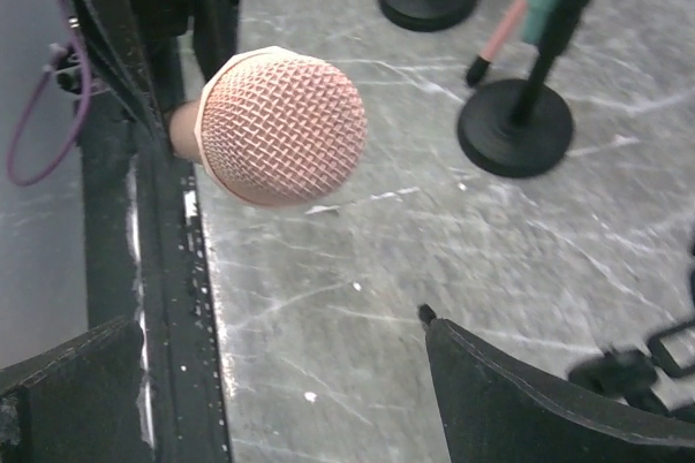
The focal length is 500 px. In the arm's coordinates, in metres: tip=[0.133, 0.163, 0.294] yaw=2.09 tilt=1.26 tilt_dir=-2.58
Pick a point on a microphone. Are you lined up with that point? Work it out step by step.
Microphone: pixel (271, 129)
Going straight down, the gripper lands at: (335, 420)
Gap right in the image ≈ 0.003 m
Gap up in the image ≈ 0.047 m
Image right, in the arm's axes = (cos(yaw), sin(yaw)) = (cos(2.09), sin(2.09)) = (-0.496, 0.868)
Image up, in the arm's axes = (-sin(yaw), cos(yaw)) = (-0.868, -0.496)
Move = gap right × image right + gap up × image up = 0.003 × (-0.496, 0.868) + 0.047 × (-0.868, -0.496) = (-0.042, -0.021) m
New position = tip + move = (0.133, 0.163) + (-0.042, -0.021) = (0.091, 0.142) m
Distance to move = √((-0.042)² + (-0.021)²) = 0.047 m
Lined up (within 0.02 m)? 0.047 ≥ 0.02, so no
